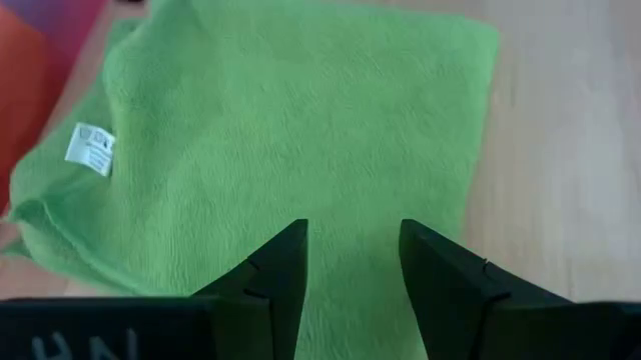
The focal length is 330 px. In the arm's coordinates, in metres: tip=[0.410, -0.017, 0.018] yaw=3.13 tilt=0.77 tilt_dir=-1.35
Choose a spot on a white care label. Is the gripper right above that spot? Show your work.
White care label: pixel (90, 150)
Spot straight below the gripper: (362, 253)
Offset right in the image ≈ -0.135 m
Offset up in the image ≈ 0.054 m
Image right, in the arm's axes = (cos(yaw), sin(yaw)) = (cos(3.13), sin(3.13)) = (-1.000, 0.012)
Image up, in the arm's axes = (-sin(yaw), cos(yaw)) = (-0.012, -1.000)
Move = offset right × image right + offset up × image up = -0.135 × (-1.000, 0.012) + 0.054 × (-0.012, -1.000) = (0.134, -0.056) m
Target = tip + move = (0.410, -0.017) + (0.134, -0.056) = (0.544, -0.073) m
Length of the move = √(0.134² + (-0.056)²) = 0.145 m
Lined up (within 0.02 m)? 0.145 ≥ 0.02, so no
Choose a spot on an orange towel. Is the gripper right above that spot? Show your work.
Orange towel: pixel (32, 80)
Spot straight below the gripper: (362, 253)
Offset right in the image ≈ -0.193 m
Offset up in the image ≈ 0.108 m
Image right, in the arm's axes = (cos(yaw), sin(yaw)) = (cos(3.13), sin(3.13)) = (-1.000, 0.012)
Image up, in the arm's axes = (-sin(yaw), cos(yaw)) = (-0.012, -1.000)
Move = offset right × image right + offset up × image up = -0.193 × (-1.000, 0.012) + 0.108 × (-0.012, -1.000) = (0.192, -0.110) m
Target = tip + move = (0.410, -0.017) + (0.192, -0.110) = (0.602, -0.127) m
Length of the move = √(0.192² + (-0.110)²) = 0.221 m
Lined up (within 0.02 m)? 0.221 ≥ 0.02, so no
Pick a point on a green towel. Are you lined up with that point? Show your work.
Green towel: pixel (290, 110)
Spot straight below the gripper: (362, 253)
Offset right in the image ≈ -0.032 m
Offset up in the image ≈ 0.071 m
Image right, in the arm's axes = (cos(yaw), sin(yaw)) = (cos(3.13), sin(3.13)) = (-1.000, 0.012)
Image up, in the arm's axes = (-sin(yaw), cos(yaw)) = (-0.012, -1.000)
Move = offset right × image right + offset up × image up = -0.032 × (-1.000, 0.012) + 0.071 × (-0.012, -1.000) = (0.031, -0.071) m
Target = tip + move = (0.410, -0.017) + (0.031, -0.071) = (0.441, -0.088) m
Length of the move = √(0.031² + (-0.071)²) = 0.077 m
Lined up (within 0.02 m)? 0.077 ≥ 0.02, so no
